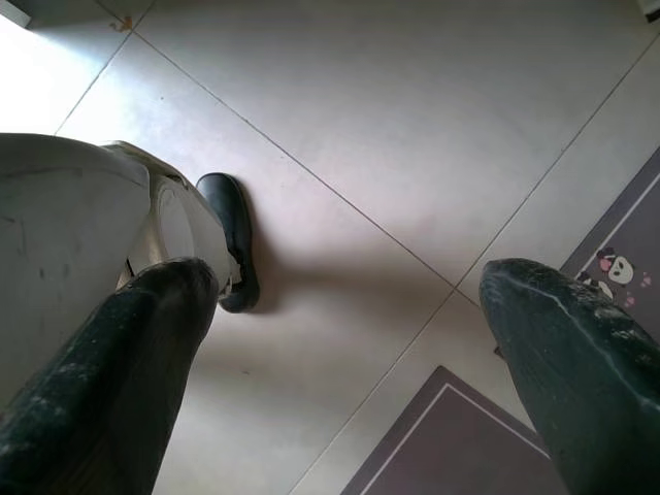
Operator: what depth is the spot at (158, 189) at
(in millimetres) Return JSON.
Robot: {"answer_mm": 230}
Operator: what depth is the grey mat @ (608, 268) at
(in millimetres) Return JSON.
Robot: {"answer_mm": 598}
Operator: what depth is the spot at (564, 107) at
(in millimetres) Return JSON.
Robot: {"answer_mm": 593}
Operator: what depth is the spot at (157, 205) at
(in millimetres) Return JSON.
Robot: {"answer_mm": 226}
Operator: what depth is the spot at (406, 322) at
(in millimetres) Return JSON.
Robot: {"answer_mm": 625}
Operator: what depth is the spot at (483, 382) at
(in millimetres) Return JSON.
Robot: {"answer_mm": 625}
